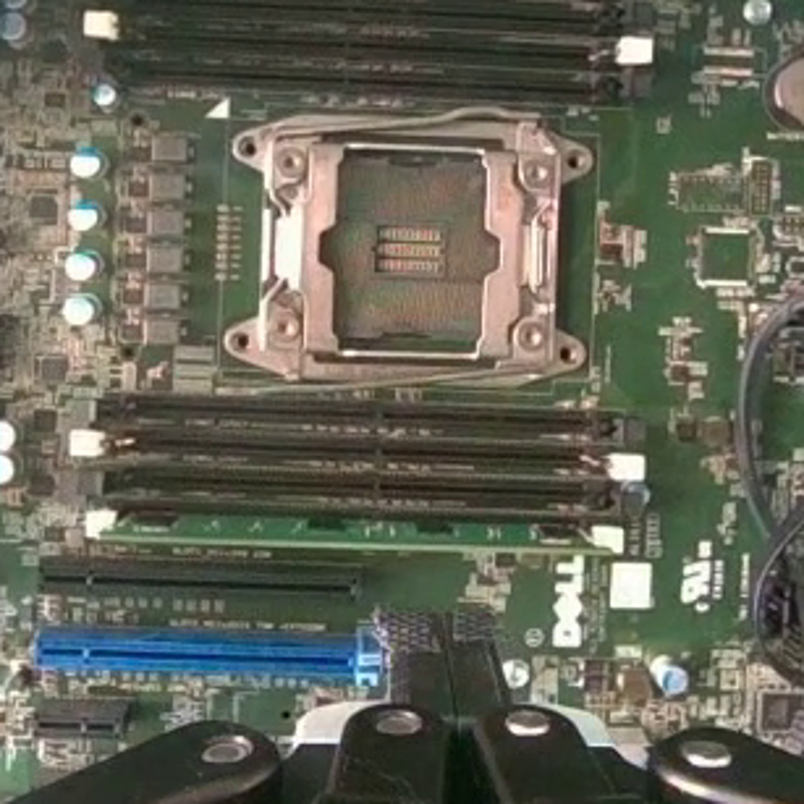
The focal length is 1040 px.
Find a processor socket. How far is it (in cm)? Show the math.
Location: (409, 231)
Edges: (261, 245), (555, 249)
Size in pixels = sqrt((555 - 261)^2 + (249 - 245)^2) = 294 px
Actual size ≈ 8.4 cm
Distance = focal length * actual size / size in pixels = 1040 * 8.4 / 294 = 29.7 cm
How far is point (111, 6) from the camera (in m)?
0.29
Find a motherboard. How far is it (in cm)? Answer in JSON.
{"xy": [341, 271], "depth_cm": 29.6}
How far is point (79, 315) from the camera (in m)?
0.29
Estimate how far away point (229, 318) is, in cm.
29.8
